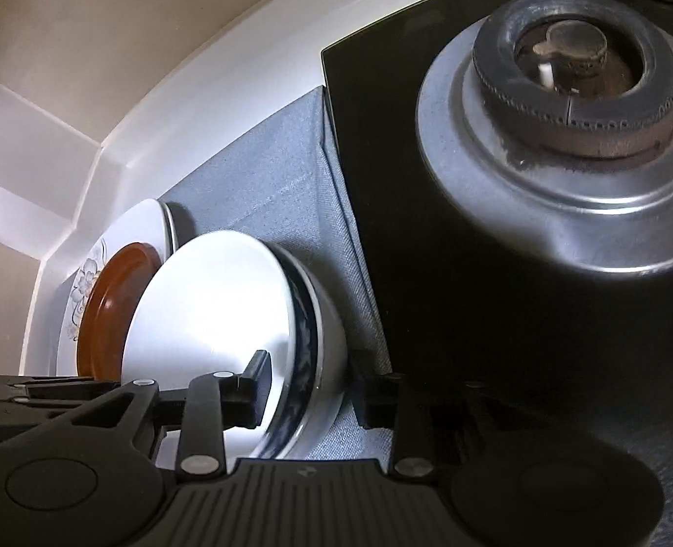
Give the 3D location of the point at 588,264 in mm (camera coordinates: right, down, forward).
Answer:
(106, -4, 129)

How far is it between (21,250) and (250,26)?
0.460m

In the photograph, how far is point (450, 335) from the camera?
154mm

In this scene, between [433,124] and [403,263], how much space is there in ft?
0.277

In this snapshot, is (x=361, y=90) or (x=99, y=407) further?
(x=361, y=90)

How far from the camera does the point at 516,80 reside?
0.449 ft

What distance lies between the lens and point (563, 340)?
0.419ft

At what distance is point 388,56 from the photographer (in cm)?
24.2

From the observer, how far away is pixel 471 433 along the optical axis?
0.071m

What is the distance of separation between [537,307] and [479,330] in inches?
1.08

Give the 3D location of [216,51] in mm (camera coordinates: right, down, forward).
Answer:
(-129, -249, 345)

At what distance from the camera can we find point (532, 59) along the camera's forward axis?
13.6 centimetres

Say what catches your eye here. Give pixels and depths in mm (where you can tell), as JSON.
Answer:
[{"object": "dark blue patterned band", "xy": [306, 335]}, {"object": "bowl", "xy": [212, 315], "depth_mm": 181}]

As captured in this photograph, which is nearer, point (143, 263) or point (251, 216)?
point (251, 216)

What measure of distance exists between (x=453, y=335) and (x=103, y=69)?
18.54 inches

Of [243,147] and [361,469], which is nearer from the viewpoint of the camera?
[361,469]

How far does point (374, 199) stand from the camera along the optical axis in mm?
201

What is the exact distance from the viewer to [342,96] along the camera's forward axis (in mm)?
251
